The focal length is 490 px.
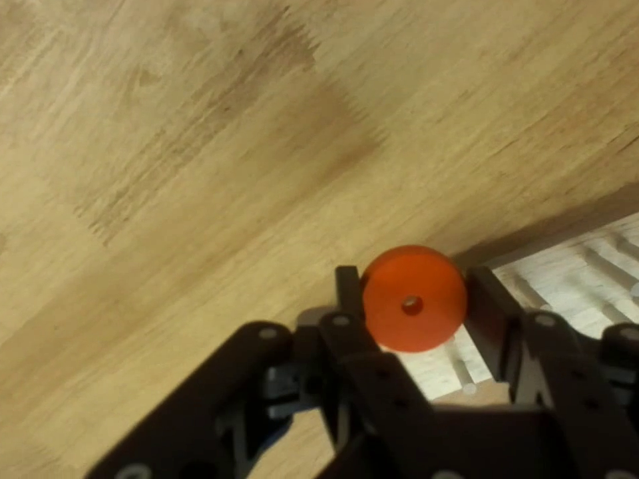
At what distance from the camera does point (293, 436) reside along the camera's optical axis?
265 mm

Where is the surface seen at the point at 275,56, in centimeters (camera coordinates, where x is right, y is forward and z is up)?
(-1.9, 20.8, 7.8)

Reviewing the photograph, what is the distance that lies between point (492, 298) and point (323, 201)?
4.05 inches

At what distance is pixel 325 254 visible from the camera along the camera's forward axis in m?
0.234

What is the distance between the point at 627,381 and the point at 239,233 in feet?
0.542

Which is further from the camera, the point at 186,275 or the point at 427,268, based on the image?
the point at 186,275

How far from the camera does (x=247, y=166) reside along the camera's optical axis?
0.222 m

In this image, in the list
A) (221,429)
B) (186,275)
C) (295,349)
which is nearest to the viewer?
(221,429)

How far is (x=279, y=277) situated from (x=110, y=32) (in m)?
0.130

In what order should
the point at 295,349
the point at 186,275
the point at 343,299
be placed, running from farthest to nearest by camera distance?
the point at 186,275 → the point at 343,299 → the point at 295,349

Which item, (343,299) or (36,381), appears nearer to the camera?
(343,299)

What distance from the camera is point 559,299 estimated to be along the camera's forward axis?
9.08 inches

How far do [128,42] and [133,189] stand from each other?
0.064 metres

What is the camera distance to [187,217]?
230mm

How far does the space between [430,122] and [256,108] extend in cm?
7.7

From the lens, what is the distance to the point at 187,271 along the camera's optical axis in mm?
237

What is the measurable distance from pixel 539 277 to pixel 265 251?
0.129 meters

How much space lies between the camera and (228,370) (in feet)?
0.343

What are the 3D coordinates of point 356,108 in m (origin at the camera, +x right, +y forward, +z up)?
(0.016, 0.214, 0.058)

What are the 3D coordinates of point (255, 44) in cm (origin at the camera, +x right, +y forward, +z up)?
(-2.7, 20.7, 8.2)

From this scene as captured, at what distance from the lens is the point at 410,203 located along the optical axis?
0.225 m

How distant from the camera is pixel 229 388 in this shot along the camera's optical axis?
98 mm

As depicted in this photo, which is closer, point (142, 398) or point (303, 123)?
point (303, 123)
